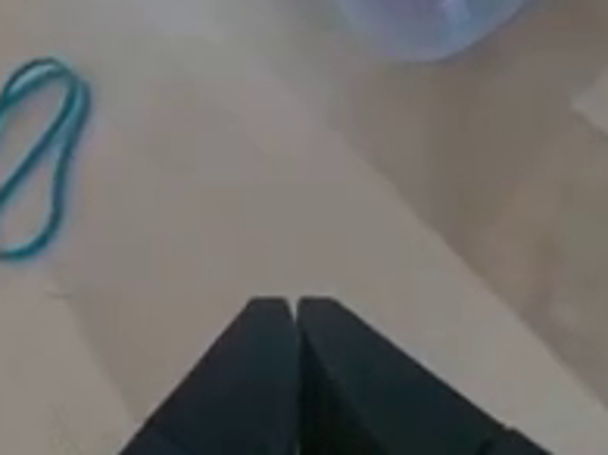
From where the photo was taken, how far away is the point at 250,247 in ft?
0.93

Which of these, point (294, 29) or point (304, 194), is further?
point (294, 29)

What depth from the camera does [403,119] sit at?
0.937 ft

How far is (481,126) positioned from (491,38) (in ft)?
0.09

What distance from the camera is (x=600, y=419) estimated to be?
231 millimetres

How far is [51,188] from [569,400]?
0.17m

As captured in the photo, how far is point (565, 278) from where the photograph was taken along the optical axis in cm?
24.8

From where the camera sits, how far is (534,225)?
25.8 cm

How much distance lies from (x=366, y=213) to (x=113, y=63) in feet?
0.37

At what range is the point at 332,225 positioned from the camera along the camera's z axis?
27.8cm

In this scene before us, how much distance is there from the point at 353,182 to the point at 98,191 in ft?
0.28

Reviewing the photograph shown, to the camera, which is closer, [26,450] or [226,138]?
[26,450]

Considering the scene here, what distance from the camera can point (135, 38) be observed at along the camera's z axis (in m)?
0.34

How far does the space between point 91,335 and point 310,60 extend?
10.4 cm

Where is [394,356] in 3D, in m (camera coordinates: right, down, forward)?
(0.008, 0.011, 0.091)

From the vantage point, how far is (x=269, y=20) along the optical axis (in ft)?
1.05

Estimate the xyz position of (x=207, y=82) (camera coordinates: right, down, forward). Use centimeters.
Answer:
(-3.1, -4.6, 31.9)

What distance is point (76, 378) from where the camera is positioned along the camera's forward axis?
28.3cm

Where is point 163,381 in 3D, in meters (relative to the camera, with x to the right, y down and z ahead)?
(-0.039, 0.041, 0.273)

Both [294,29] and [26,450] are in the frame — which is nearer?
[26,450]

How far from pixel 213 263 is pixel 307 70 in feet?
0.22
